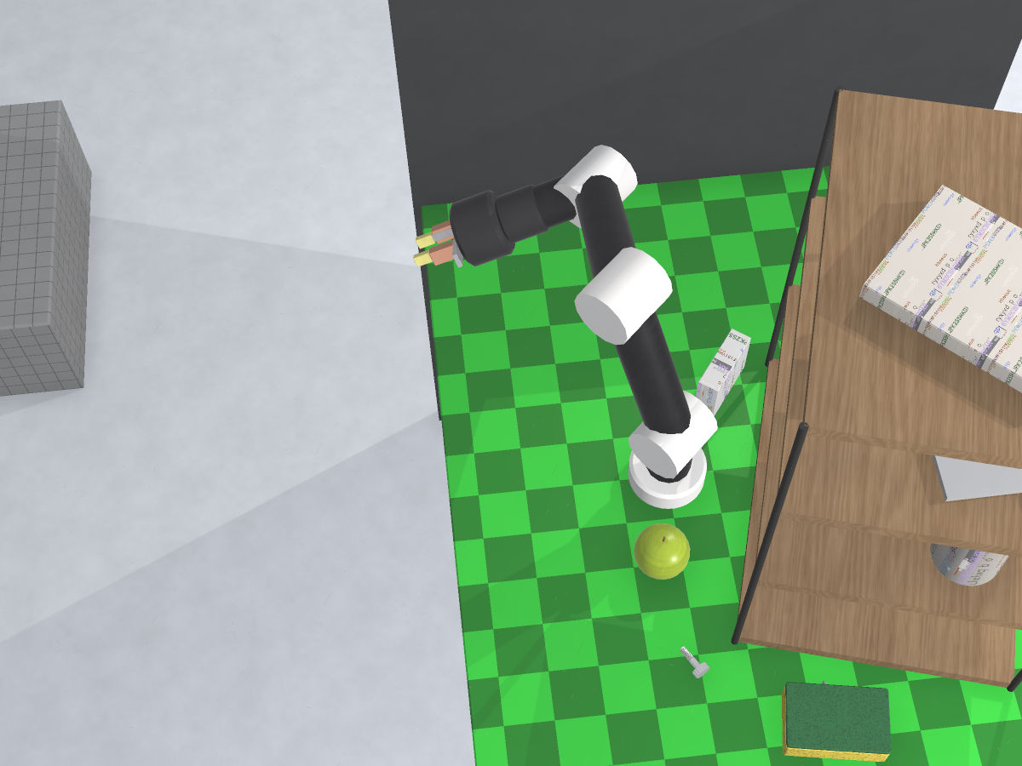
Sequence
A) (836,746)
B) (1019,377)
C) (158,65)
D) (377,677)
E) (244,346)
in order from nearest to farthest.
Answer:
(1019,377)
(836,746)
(377,677)
(244,346)
(158,65)

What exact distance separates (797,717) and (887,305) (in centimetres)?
54.7

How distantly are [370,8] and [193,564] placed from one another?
1236mm

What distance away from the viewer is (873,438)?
1286 mm

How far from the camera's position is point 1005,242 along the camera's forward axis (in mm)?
1355

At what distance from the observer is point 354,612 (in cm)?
242.7

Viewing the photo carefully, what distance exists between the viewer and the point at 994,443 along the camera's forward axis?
1.277 metres

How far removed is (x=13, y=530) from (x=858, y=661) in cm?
144.9

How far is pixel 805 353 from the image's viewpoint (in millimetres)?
1522

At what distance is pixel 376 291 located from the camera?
8.958 ft

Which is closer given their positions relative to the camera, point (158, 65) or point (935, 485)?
point (935, 485)

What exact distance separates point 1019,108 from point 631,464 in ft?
4.947

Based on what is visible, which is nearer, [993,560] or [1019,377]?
[1019,377]

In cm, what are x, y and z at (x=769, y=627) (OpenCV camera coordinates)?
(29.7, 28.1, 173.9)

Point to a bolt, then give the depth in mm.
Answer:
(697, 666), 1714 mm

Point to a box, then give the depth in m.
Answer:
[723, 370], 1.843 m

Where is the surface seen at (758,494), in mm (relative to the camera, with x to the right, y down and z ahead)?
(298, 134, 1823)

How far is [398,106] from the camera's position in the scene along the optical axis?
2.942 meters

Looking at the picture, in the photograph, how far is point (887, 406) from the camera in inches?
51.06
